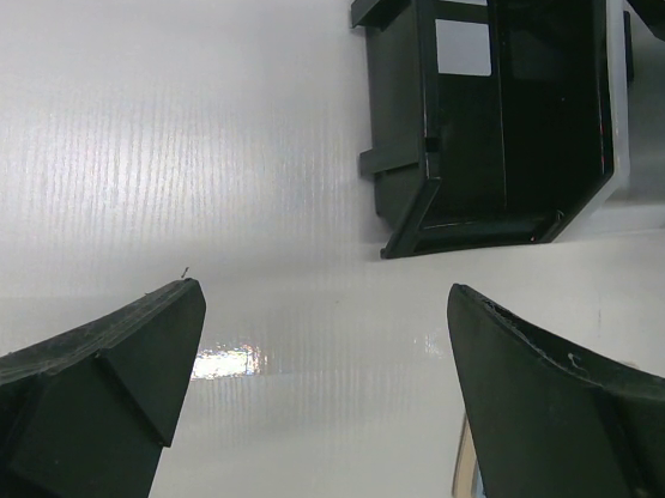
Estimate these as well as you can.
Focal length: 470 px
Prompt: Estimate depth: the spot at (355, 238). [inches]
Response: ~11 inches.

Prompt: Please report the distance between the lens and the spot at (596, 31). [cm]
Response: ~25 centimetres.

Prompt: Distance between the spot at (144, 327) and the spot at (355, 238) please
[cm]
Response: ~19 centimetres.

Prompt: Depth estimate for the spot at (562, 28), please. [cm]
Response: ~26 centimetres.

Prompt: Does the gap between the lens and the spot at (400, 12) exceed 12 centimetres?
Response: Yes.

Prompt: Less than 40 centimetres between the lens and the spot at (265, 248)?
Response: Yes.

